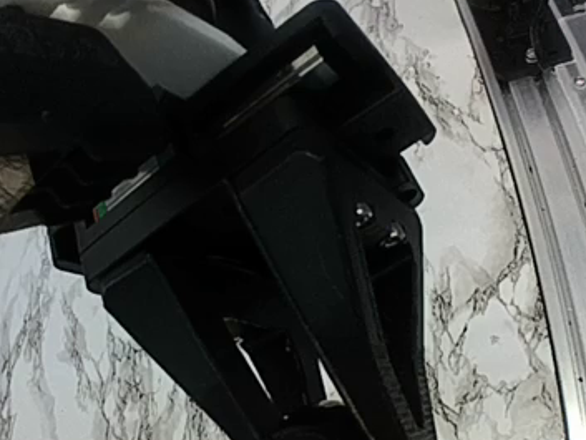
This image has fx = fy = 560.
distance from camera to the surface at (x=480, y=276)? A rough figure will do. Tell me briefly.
The surface at (x=480, y=276) is at a depth of 37 cm.
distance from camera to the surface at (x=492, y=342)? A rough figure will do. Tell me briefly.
The surface at (x=492, y=342) is at a depth of 34 cm.
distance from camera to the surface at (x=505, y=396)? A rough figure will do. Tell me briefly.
The surface at (x=505, y=396) is at a depth of 32 cm.
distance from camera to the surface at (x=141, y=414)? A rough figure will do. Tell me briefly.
The surface at (x=141, y=414) is at a depth of 43 cm.
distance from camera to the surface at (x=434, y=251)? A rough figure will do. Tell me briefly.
The surface at (x=434, y=251) is at a depth of 39 cm.
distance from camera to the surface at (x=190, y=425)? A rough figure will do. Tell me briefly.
The surface at (x=190, y=425) is at a depth of 41 cm.
